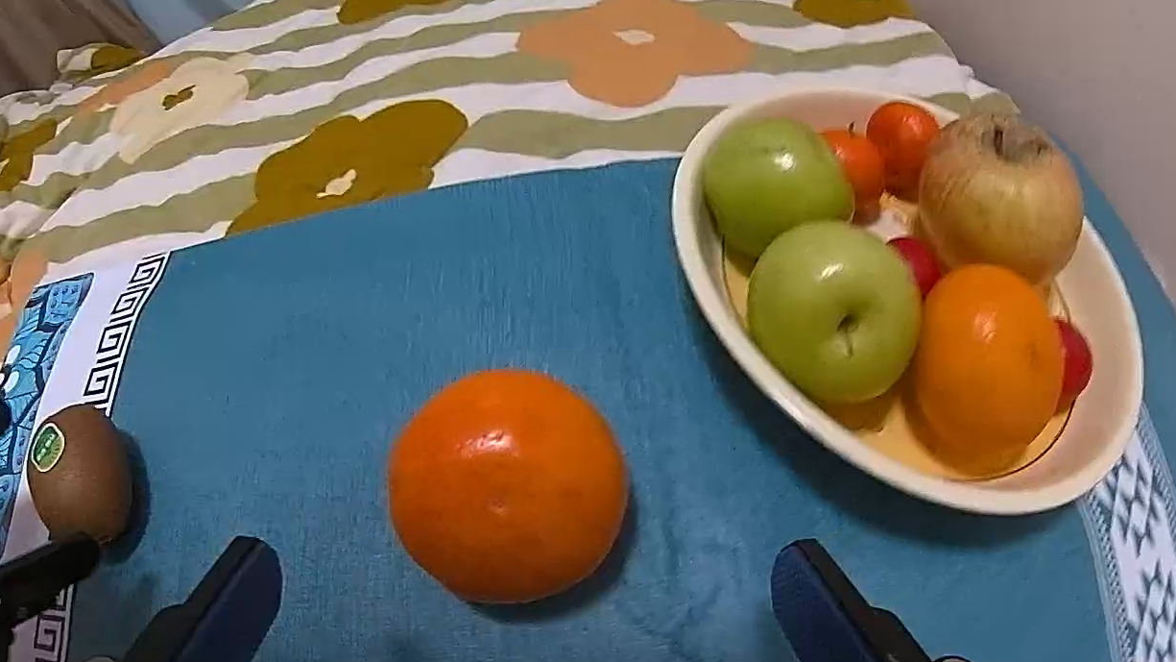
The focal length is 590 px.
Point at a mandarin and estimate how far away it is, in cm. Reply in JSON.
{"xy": [507, 479], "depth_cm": 13.1}
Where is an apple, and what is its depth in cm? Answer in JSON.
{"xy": [832, 298], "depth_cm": 13.8}
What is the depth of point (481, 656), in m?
0.15
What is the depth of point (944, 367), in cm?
13.5
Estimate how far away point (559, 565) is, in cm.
13.4
